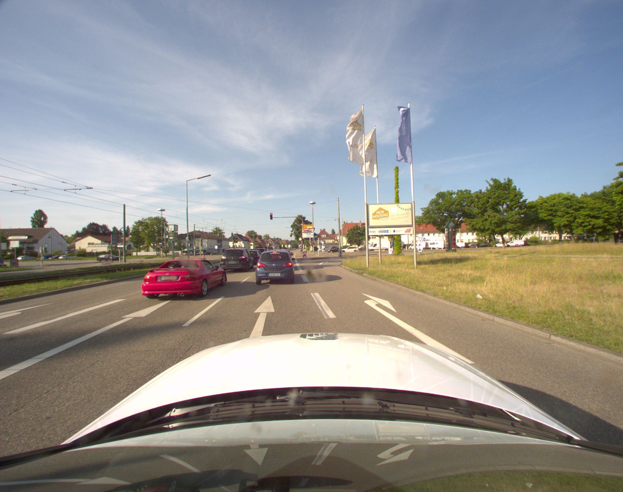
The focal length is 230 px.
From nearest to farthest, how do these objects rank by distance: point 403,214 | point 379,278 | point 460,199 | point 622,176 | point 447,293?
point 447,293, point 379,278, point 403,214, point 622,176, point 460,199

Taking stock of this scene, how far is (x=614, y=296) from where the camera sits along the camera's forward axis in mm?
6661

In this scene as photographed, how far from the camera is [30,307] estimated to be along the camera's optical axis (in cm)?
633

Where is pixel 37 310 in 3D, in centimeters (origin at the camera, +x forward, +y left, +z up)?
(601, 718, -167)

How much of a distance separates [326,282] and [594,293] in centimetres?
867

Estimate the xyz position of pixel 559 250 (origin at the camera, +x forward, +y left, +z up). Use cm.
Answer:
(2367, -2473, -55)

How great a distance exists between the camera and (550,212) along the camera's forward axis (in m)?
37.7

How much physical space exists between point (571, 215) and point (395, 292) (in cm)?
4639

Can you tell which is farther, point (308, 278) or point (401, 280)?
point (308, 278)

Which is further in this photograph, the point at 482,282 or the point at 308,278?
the point at 308,278

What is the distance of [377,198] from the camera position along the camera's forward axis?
1853 cm

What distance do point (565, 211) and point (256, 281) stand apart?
49.2 meters

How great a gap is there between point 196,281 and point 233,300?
4.21 ft

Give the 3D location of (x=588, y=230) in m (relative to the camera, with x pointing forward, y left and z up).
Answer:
(37.50, -43.79, 2.20)

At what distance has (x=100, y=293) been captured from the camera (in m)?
8.52

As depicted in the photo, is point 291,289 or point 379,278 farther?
point 379,278

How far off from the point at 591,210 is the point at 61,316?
57094mm

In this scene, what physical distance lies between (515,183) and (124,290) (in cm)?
4797

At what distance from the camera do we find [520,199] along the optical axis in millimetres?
35025

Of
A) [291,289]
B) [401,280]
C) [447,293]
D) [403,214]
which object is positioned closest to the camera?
[447,293]

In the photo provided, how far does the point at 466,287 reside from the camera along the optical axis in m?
7.99

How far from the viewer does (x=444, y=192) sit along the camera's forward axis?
55.8 m

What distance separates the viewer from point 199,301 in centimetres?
683
